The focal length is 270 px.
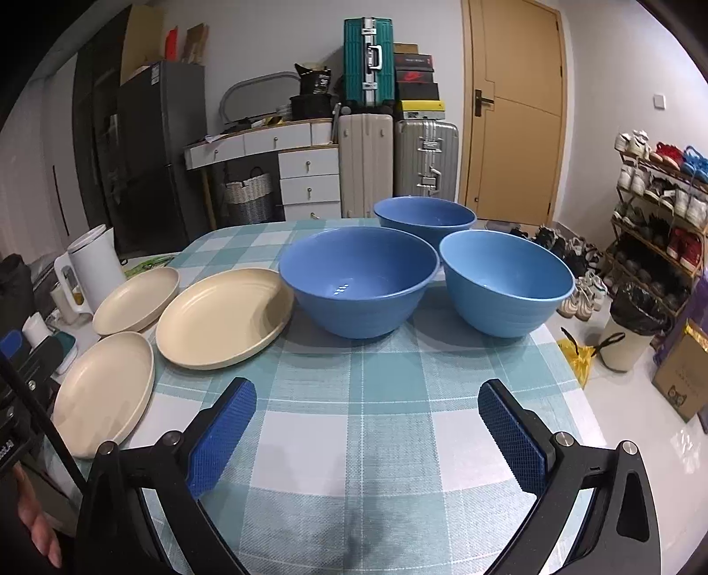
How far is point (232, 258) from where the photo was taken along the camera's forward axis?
0.483 metres

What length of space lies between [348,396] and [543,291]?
0.893 ft

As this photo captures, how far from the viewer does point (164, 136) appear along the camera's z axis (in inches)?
42.66

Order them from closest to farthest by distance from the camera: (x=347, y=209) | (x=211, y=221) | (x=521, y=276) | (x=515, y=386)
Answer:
(x=515, y=386)
(x=521, y=276)
(x=347, y=209)
(x=211, y=221)

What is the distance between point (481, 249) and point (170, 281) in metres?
0.523

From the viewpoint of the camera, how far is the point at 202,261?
48.5cm

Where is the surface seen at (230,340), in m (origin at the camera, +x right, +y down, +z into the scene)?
(-0.166, 0.042, 0.299)

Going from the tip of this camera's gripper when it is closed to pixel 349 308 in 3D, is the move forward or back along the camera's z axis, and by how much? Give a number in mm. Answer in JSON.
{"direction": "forward", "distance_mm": 98}

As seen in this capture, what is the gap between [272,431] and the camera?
210 mm

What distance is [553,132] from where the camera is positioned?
1467 mm

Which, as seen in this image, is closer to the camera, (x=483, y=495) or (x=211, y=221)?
(x=483, y=495)

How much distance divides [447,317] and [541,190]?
2.243 metres

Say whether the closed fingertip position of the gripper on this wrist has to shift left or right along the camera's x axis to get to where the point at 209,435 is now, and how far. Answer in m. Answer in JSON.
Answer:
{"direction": "left", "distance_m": 0.051}

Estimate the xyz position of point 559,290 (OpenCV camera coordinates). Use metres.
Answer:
(0.228, -0.019, 0.263)

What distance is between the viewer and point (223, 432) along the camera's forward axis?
0.252 feet

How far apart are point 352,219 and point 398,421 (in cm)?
51.2

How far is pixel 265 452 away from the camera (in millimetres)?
193

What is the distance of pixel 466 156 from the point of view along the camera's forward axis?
170.3cm

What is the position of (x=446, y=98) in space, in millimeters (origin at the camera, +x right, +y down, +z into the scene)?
(565, -1468, 1439)

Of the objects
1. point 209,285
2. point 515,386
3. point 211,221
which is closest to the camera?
point 515,386

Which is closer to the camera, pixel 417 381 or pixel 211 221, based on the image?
pixel 417 381

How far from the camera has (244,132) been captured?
1.191 meters

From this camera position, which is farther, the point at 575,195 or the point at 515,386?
the point at 575,195

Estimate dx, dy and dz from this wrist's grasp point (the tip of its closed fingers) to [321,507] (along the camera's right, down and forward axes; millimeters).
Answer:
(-35, 112, 28)

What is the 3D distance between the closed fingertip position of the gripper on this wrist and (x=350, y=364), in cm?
14.9

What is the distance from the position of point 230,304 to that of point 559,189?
8.378ft

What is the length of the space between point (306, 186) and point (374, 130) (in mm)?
499
